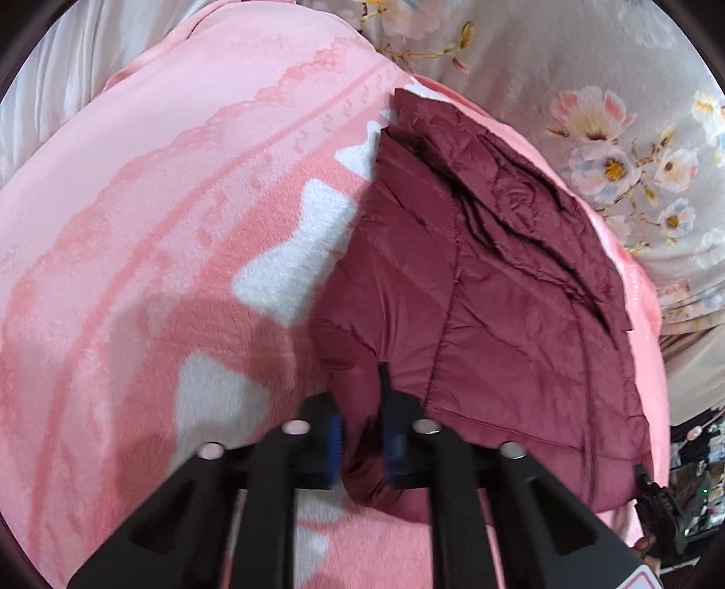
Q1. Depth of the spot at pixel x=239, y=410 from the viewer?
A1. 10.4 centimetres

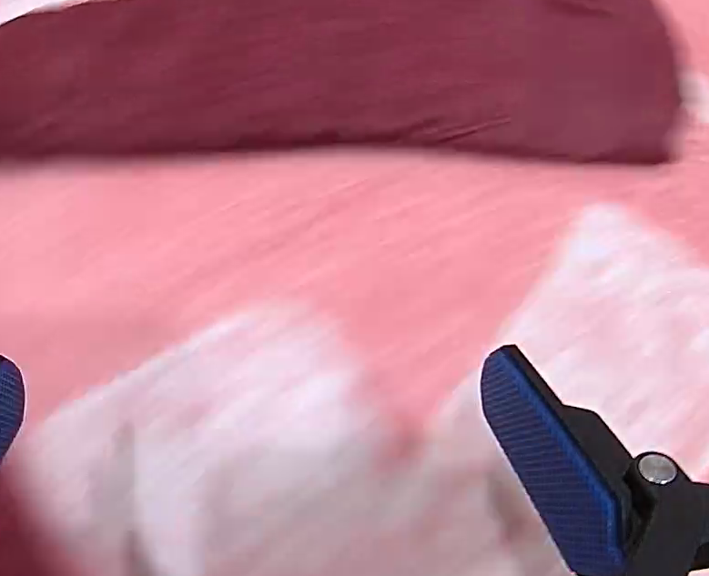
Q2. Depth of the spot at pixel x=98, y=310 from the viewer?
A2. 19.5 centimetres

